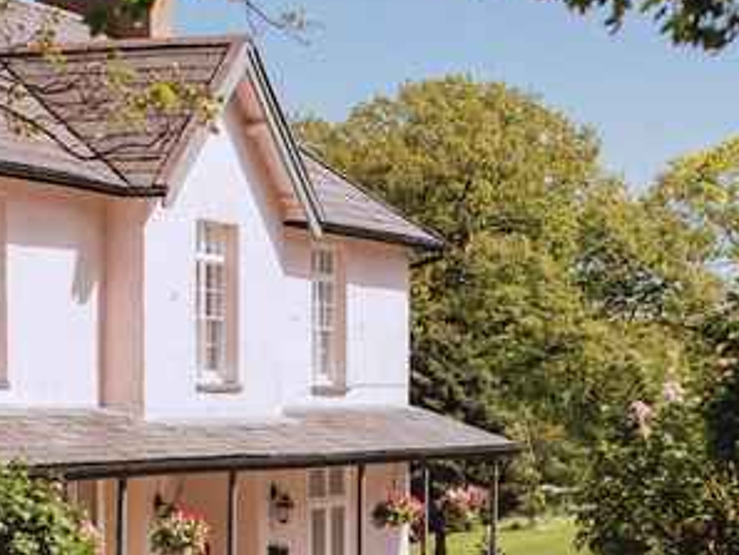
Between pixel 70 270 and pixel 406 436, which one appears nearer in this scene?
pixel 70 270

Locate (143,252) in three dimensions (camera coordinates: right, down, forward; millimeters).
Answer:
(-2837, -308, 23837)

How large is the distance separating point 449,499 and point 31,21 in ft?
33.1

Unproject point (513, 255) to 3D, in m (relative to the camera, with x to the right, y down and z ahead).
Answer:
(3.64, -0.57, 47.04)

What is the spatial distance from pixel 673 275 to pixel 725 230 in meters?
2.05

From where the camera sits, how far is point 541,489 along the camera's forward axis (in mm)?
44905

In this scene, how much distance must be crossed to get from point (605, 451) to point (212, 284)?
14368 mm

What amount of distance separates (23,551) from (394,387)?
19.3 metres

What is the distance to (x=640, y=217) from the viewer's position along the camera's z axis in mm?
50904

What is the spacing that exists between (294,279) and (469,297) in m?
19.1

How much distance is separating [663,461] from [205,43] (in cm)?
1528

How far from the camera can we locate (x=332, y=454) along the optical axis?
25458 mm

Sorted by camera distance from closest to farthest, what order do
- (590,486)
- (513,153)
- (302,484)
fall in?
(590,486), (302,484), (513,153)

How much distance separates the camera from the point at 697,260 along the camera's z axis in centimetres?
5087

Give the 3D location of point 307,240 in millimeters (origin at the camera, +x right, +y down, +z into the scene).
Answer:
(-944, -569, 28760)

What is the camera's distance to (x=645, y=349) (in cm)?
4813

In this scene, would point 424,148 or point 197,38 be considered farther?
point 424,148

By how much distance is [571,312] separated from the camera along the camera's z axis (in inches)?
1852

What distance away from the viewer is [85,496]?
76.9 feet

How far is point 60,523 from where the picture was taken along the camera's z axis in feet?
44.1

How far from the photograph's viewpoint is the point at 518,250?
47.2 meters

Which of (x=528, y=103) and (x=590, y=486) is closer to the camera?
(x=590, y=486)

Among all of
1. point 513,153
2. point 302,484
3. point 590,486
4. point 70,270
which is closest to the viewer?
point 590,486
